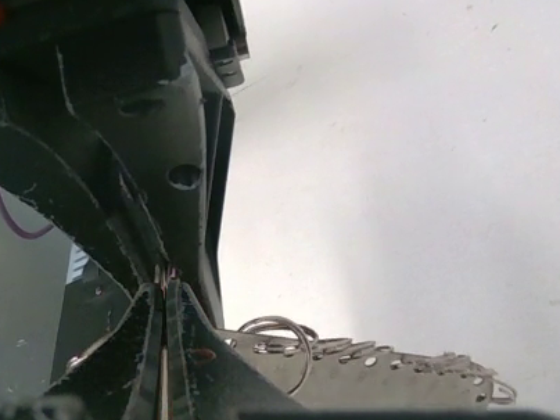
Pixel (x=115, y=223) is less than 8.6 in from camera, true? Yep
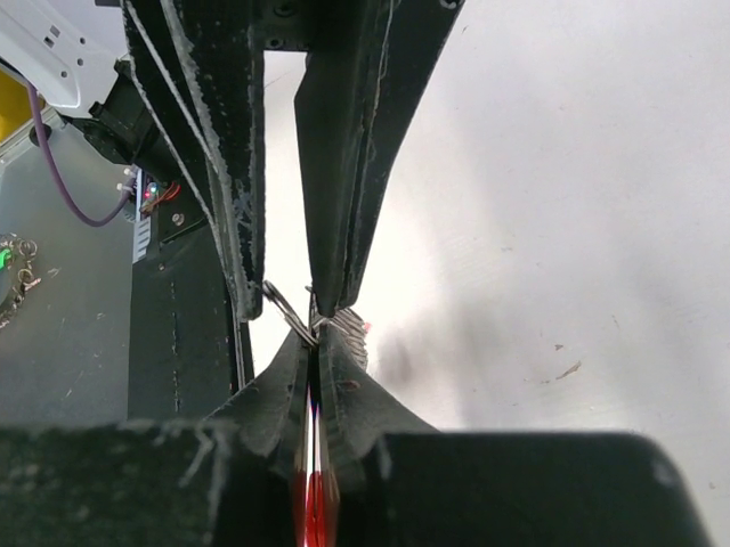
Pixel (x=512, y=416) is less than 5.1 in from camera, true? Nope
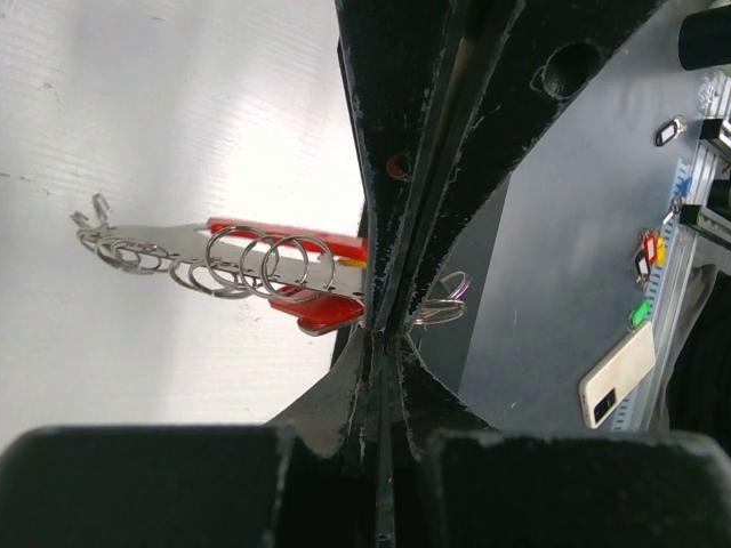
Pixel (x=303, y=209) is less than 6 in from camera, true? Nope
